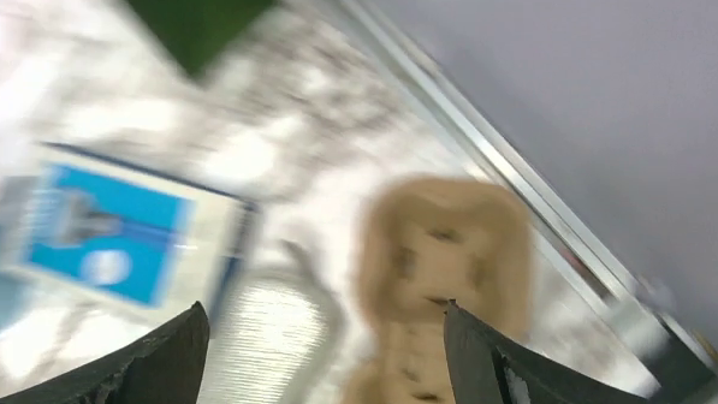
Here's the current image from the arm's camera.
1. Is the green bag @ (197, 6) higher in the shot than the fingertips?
Yes.
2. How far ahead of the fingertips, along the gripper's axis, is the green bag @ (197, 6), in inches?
The gripper's remaining advance to be level with the green bag is 12.2 inches.
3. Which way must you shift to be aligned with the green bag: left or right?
The side of the gripper that the green bag is on is the left.
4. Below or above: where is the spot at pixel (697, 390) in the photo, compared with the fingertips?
In the photo, the spot at pixel (697, 390) is below the fingertips.
